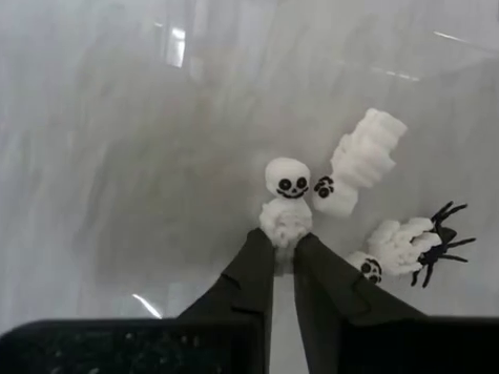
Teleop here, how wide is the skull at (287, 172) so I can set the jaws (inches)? 0.5 inches.
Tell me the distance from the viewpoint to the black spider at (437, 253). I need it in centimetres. 11.8 centimetres.
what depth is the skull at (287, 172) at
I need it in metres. 0.093 metres.
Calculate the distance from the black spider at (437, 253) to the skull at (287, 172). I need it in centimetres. 6.7 centimetres.
